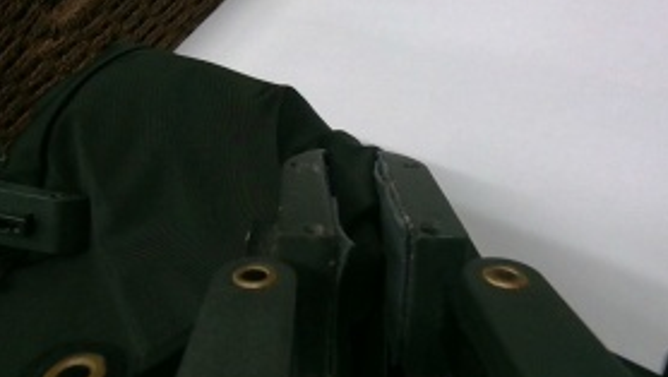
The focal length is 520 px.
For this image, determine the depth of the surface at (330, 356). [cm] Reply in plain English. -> The estimated depth of the surface at (330, 356) from the camera is 8.2 cm.
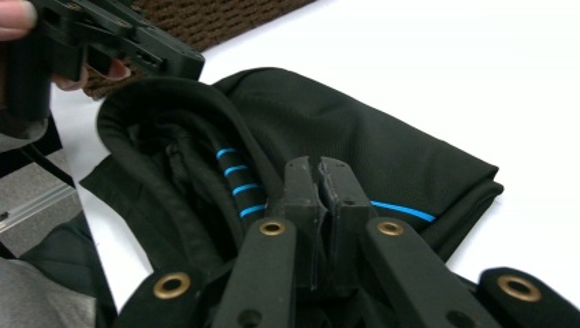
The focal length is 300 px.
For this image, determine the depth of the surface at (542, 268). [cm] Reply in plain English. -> The estimated depth of the surface at (542, 268) from the camera is 13.9 cm.
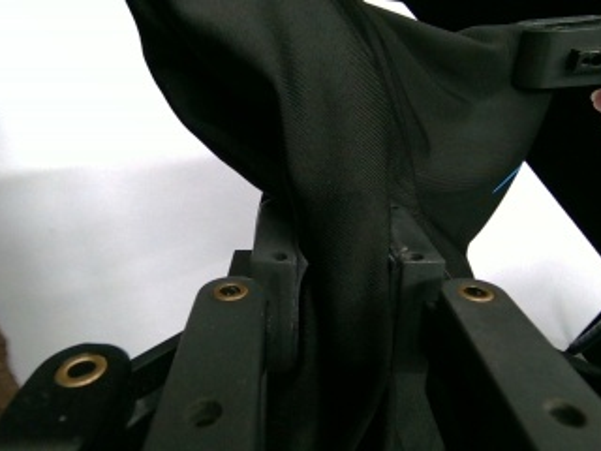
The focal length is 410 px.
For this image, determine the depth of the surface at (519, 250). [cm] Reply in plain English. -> The estimated depth of the surface at (519, 250) from the camera is 45.9 cm.
